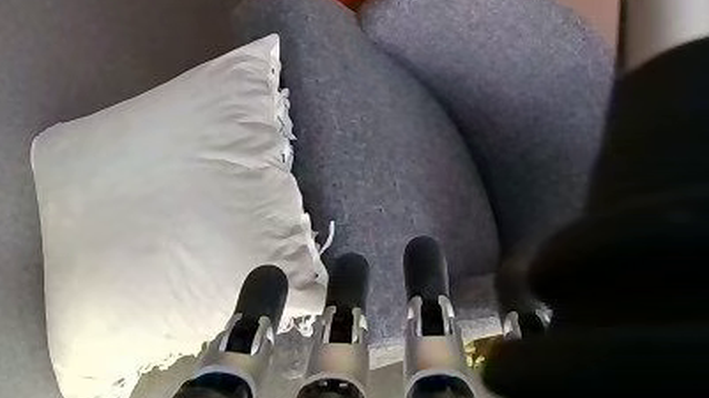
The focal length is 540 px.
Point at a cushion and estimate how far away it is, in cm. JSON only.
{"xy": [167, 191], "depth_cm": 65.4}
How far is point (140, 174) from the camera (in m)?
0.674
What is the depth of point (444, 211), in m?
0.951
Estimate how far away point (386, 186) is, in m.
0.812
